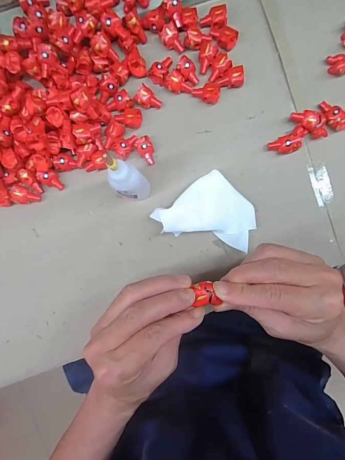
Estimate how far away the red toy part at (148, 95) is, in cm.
27.8
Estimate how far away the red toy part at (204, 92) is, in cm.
27.8
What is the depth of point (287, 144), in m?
0.276
